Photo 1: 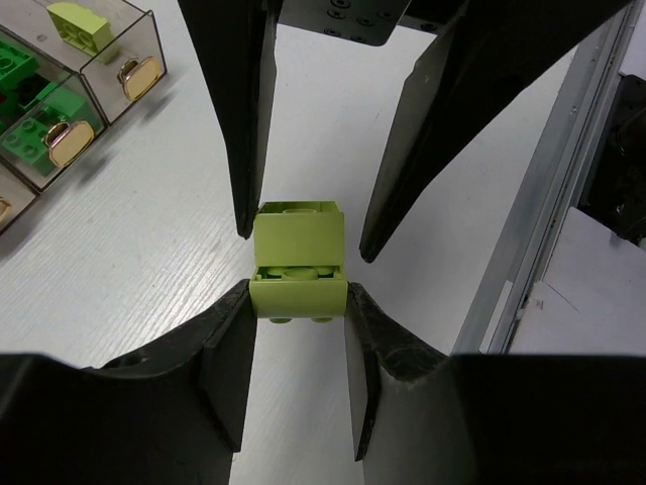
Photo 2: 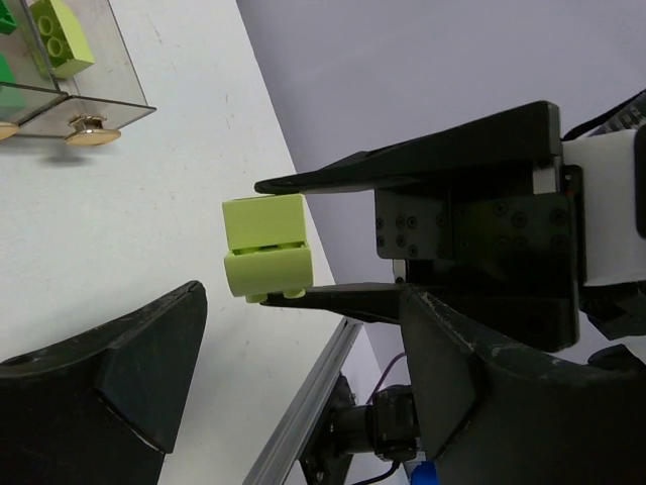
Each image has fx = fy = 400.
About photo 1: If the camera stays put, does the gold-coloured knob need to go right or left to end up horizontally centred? Right.
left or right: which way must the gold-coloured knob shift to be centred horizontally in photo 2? Right.
